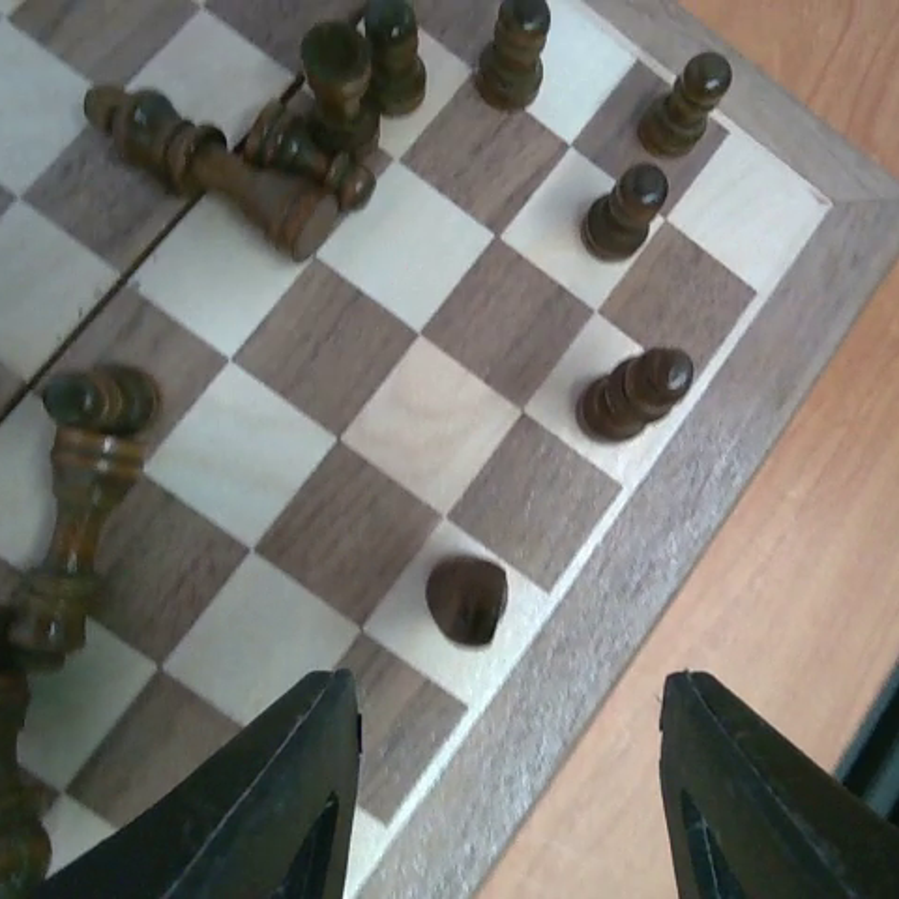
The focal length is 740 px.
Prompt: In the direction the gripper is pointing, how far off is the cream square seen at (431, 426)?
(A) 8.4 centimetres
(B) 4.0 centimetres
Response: (A)

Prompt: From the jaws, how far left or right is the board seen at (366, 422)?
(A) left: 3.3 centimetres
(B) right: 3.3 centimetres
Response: (A)

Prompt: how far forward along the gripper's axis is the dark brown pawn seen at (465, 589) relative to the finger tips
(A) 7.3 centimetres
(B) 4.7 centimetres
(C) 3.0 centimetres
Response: (B)

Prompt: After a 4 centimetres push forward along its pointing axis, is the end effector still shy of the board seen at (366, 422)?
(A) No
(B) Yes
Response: (B)

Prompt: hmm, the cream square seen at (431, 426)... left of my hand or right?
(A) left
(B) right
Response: (A)

